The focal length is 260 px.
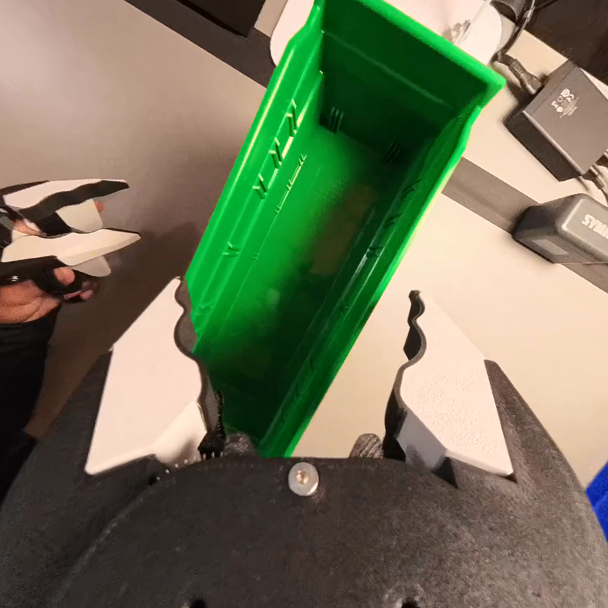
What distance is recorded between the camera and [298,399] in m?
0.174

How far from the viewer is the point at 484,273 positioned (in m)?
0.329

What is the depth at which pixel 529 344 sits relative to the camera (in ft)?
1.119

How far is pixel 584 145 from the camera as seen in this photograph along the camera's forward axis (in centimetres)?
28.1

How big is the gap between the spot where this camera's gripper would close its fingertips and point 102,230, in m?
0.207

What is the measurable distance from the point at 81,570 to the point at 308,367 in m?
0.159

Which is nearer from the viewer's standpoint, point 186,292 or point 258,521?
point 258,521

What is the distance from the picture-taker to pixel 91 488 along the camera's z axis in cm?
5.2

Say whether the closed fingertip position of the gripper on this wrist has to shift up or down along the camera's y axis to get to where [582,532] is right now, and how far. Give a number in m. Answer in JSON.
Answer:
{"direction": "down", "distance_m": 0.058}

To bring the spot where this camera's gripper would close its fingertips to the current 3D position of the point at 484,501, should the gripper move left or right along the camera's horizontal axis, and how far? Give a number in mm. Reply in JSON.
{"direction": "right", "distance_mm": 38}

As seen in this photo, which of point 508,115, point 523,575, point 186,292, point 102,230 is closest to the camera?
point 523,575

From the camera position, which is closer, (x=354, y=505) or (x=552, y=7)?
(x=354, y=505)

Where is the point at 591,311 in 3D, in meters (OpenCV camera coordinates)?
(0.376, 0.010, 0.334)

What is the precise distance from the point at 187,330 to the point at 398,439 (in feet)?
0.278

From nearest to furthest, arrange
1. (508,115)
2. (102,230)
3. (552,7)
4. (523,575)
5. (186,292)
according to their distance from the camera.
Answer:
(523,575) → (186,292) → (102,230) → (508,115) → (552,7)

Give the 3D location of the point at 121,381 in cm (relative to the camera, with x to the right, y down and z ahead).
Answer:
(-5.3, 2.2, 7.3)

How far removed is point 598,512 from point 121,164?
837mm

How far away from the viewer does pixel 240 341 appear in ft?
0.772

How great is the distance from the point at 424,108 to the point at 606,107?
0.295 meters

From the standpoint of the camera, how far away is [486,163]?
309mm

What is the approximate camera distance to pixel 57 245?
224 mm

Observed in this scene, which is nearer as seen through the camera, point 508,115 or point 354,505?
point 354,505

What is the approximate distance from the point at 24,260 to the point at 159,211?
14.2cm

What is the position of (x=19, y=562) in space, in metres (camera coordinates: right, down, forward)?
(-0.047, 0.043, 0.043)

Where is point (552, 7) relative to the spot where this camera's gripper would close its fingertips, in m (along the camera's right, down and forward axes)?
(0.989, -1.163, 0.861)

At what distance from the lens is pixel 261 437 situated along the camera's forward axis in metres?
0.217

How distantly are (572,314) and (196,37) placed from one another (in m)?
0.574
